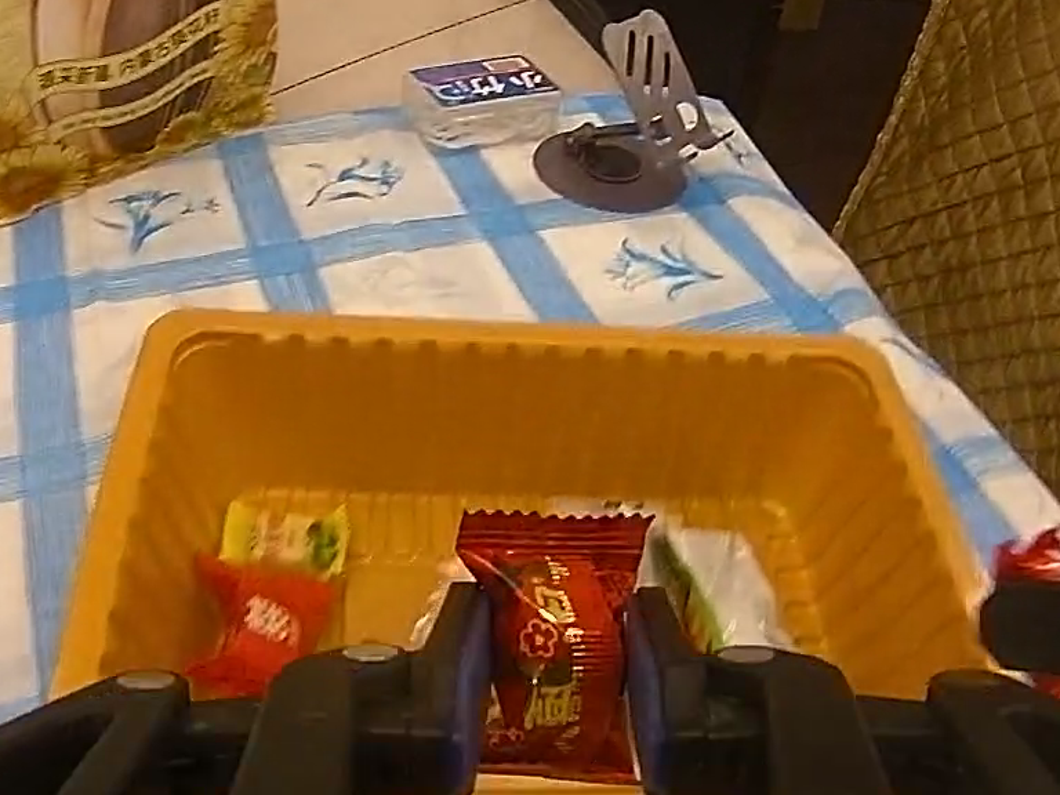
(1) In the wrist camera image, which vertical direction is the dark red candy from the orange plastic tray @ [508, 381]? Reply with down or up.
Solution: down
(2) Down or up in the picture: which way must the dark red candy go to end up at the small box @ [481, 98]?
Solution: up
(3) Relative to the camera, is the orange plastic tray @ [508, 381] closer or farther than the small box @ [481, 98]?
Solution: closer
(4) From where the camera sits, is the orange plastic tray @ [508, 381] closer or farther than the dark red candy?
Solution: farther
